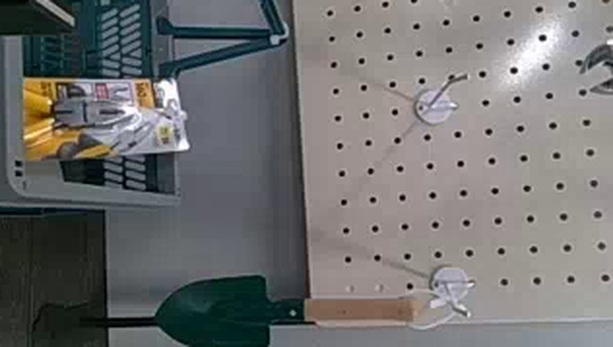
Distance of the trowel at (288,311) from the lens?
33.6 centimetres
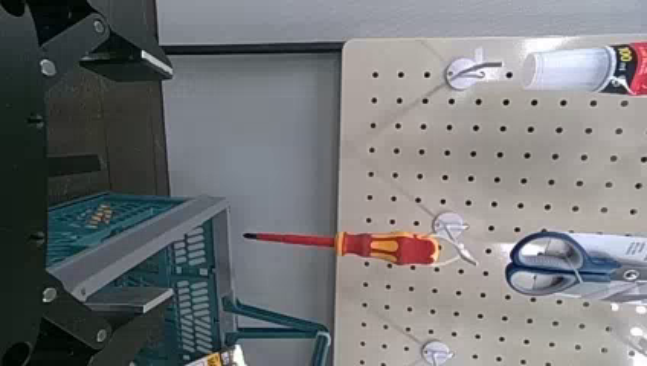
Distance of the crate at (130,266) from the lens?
20.9 centimetres
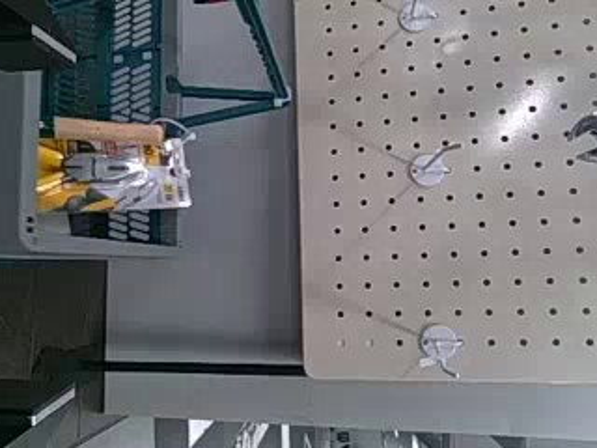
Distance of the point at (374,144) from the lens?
43.8 centimetres
